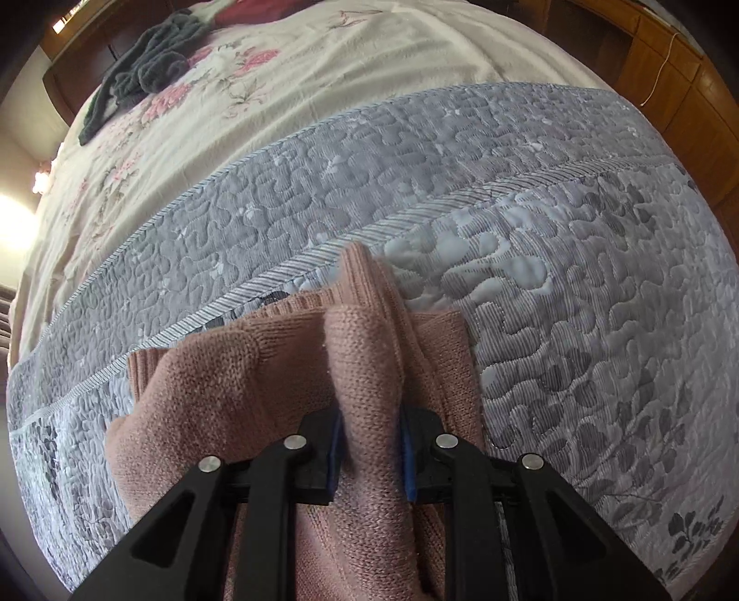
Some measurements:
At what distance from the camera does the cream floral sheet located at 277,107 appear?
around 275 mm
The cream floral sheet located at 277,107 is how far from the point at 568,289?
around 372 mm
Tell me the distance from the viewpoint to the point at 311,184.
around 231 mm
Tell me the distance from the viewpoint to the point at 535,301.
around 165 mm
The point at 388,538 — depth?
around 74 mm
